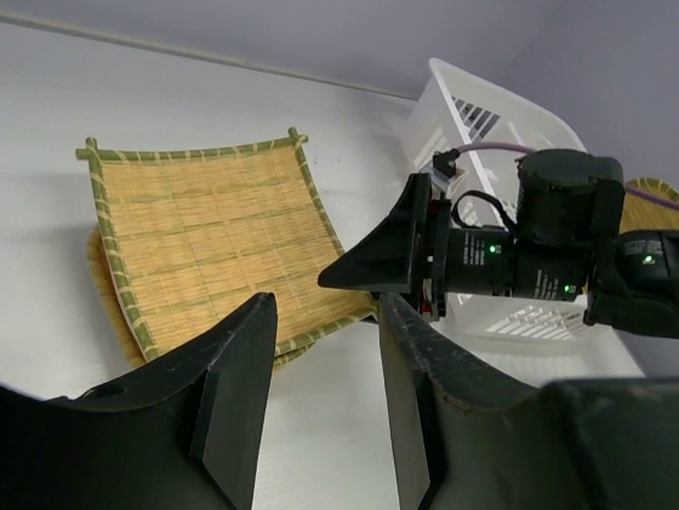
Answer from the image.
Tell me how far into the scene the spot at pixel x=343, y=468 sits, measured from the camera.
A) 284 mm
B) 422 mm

B) 422 mm

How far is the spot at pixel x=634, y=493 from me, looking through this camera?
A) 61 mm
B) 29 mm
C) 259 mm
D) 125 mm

B) 29 mm

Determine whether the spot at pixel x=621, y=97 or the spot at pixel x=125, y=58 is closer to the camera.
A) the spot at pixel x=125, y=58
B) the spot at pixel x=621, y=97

A) the spot at pixel x=125, y=58

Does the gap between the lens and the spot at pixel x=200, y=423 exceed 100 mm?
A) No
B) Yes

A) No

